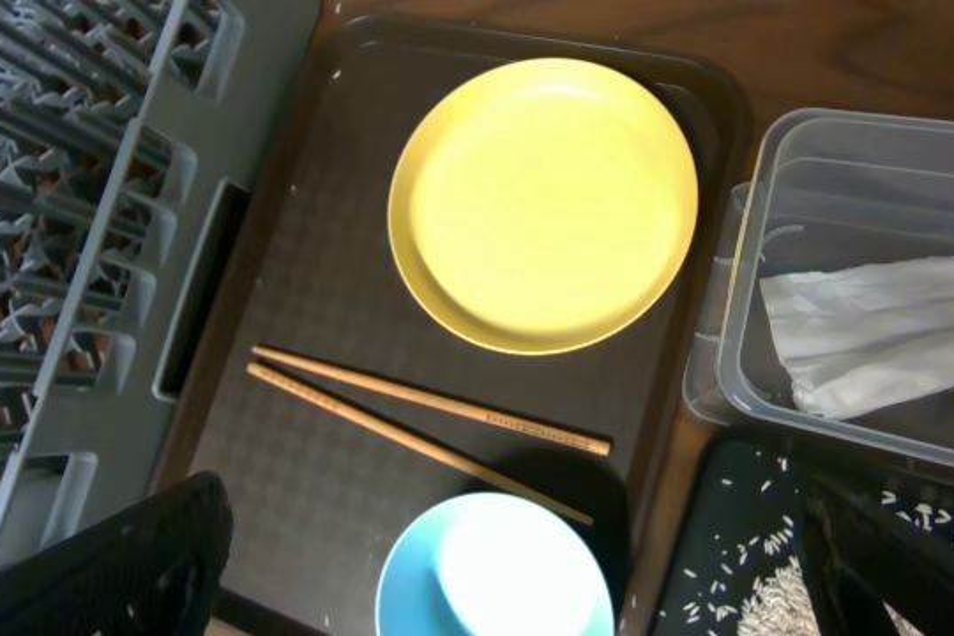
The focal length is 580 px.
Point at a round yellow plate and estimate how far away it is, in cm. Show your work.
Pixel: (543, 196)
Edge pixels: (433, 316), (653, 96)
Span in pixels = √((653 − 433)² + (316 − 96)²) = 311 px
Actual span ≈ 18.7 cm
Depth = focal length × actual span ÷ span in pixels = 580 × 18.7 ÷ 311 = 34.9 cm
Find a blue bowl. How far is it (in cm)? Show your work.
Pixel: (493, 571)
Edge pixels: (386, 564), (596, 564)
Span in pixels = 596 − 386 = 210 px
Actual span ≈ 11.1 cm
Depth = focal length × actual span ÷ span in pixels = 580 × 11.1 ÷ 210 = 30.7 cm
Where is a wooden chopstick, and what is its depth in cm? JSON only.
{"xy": [575, 440], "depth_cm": 33.2}
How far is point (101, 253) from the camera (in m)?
0.313
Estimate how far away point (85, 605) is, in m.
0.070
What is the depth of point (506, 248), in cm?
36.0
